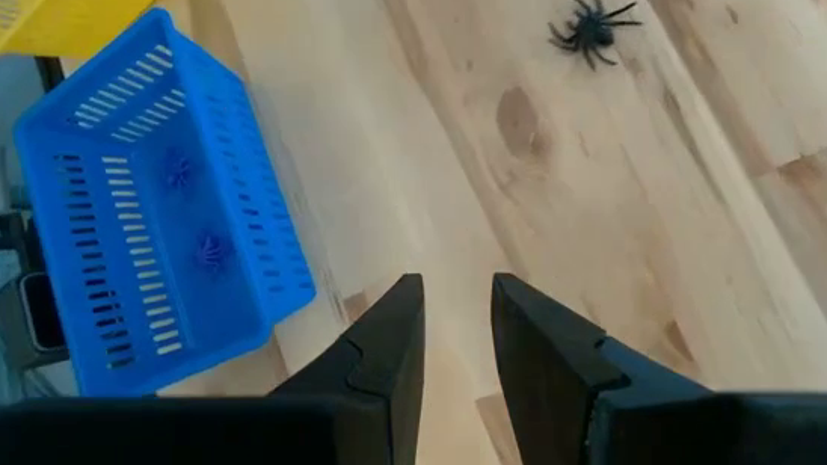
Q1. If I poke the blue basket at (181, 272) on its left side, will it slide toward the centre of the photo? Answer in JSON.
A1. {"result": "yes"}

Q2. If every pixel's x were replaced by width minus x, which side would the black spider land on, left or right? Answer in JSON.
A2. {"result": "left"}

